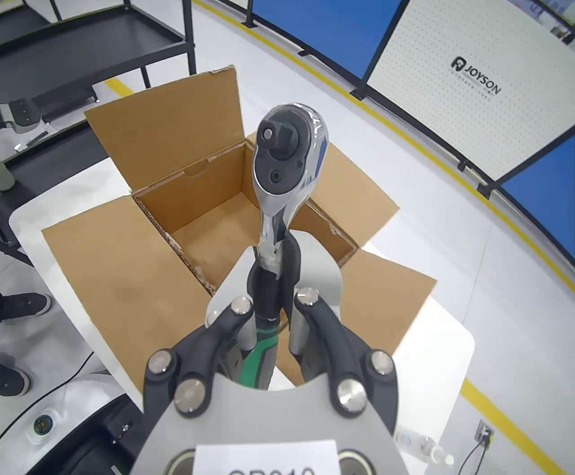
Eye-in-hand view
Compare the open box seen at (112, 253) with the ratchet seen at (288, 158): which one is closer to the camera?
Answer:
the ratchet
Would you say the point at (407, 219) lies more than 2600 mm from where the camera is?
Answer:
no
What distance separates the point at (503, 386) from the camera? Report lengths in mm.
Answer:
1155 mm
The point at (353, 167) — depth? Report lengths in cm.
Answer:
42.3 cm
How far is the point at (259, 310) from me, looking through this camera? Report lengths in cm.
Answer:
11.7 cm
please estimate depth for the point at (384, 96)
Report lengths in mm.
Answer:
1988 mm
